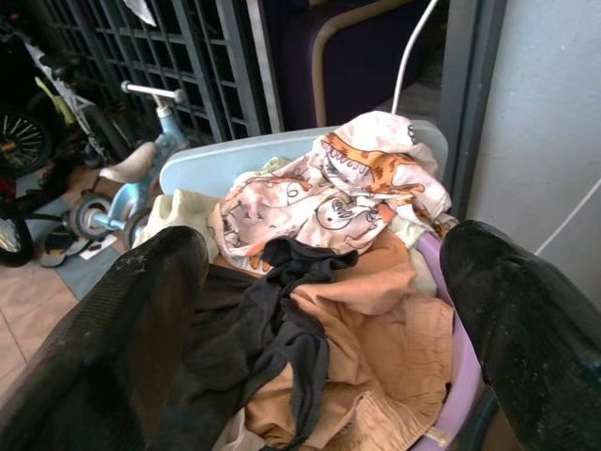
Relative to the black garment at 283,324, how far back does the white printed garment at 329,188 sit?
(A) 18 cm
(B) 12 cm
(B) 12 cm
